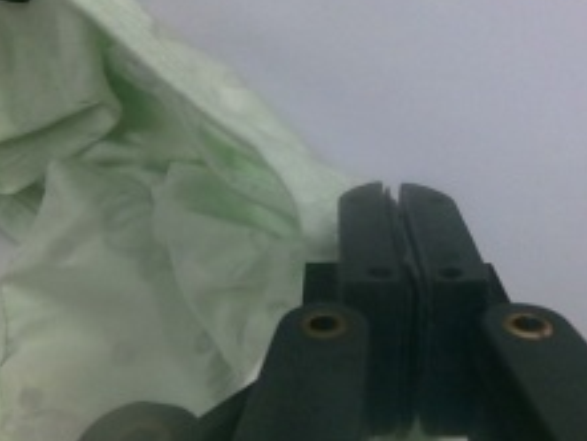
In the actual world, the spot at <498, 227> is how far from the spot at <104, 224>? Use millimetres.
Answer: roughly 136 mm
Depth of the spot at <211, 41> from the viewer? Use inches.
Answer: Around 11.7 in.
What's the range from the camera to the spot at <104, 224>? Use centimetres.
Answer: Roughly 18.7 cm.
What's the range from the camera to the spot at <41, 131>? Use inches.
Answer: It's 7.6 in away.
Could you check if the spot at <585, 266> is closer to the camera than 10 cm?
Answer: no
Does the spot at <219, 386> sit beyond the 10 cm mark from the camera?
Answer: yes
